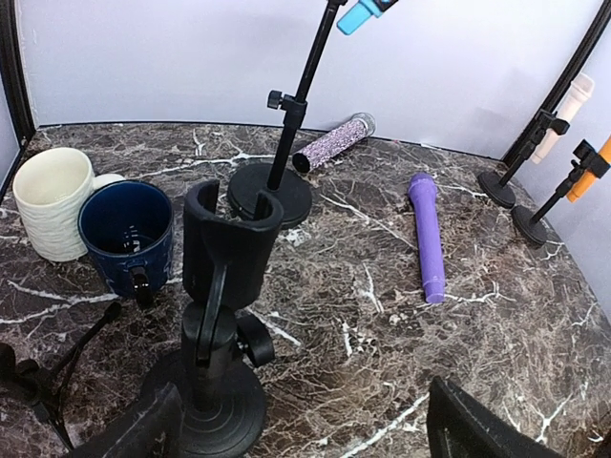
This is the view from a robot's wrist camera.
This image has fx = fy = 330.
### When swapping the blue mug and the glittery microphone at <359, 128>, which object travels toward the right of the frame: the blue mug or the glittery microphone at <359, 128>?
the blue mug

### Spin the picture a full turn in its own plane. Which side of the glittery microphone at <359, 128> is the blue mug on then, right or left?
left

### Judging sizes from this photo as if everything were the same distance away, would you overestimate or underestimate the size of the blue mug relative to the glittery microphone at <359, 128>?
overestimate

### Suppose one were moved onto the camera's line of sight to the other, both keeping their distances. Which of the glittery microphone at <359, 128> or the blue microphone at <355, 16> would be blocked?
the glittery microphone

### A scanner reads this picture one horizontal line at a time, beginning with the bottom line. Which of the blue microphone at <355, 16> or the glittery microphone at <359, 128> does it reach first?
the glittery microphone

